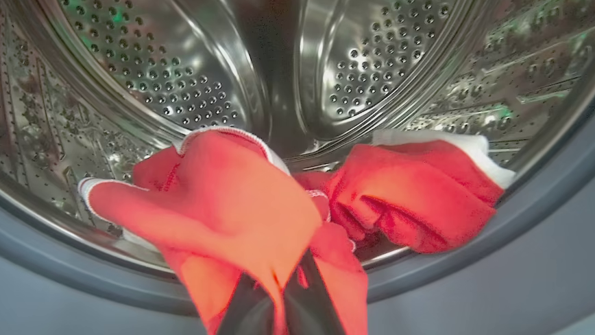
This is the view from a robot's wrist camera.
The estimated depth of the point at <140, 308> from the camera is 18.6 centimeters.
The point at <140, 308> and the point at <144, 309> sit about 0.2 centimeters from each other.
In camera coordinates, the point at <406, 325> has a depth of 15.5 centimeters.
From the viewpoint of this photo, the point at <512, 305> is 13.1 centimeters away.
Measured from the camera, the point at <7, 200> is 19.1 centimeters away.
